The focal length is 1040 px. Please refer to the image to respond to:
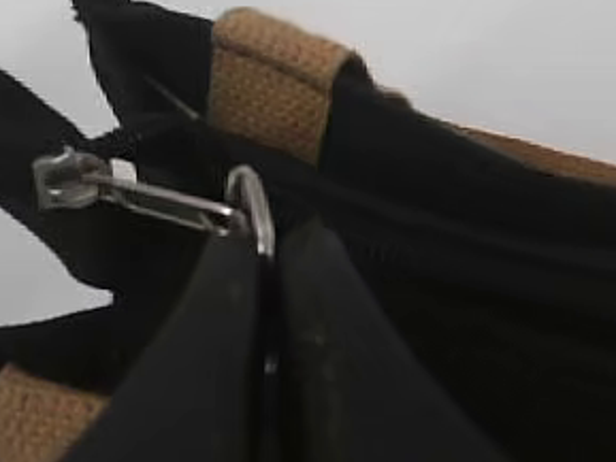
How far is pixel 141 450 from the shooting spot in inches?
3.11

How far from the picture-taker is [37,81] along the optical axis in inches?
16.50

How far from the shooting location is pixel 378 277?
16.4 cm

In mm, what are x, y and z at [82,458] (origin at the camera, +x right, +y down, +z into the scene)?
(-16, 16, 79)

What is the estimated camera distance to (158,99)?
0.183 meters

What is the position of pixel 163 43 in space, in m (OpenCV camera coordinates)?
(-0.025, -0.032, 0.177)

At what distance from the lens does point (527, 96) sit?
1.277 ft

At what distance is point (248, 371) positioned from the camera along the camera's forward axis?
0.301 feet

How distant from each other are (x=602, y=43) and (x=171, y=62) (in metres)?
0.260

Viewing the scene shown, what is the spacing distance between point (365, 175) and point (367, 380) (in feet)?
0.283

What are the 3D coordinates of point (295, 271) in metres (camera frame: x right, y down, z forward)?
(-0.001, 0.004, 0.107)

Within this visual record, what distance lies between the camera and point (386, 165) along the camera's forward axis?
0.170 m

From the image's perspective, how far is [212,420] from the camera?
3.27 inches

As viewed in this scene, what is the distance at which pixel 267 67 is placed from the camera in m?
0.172
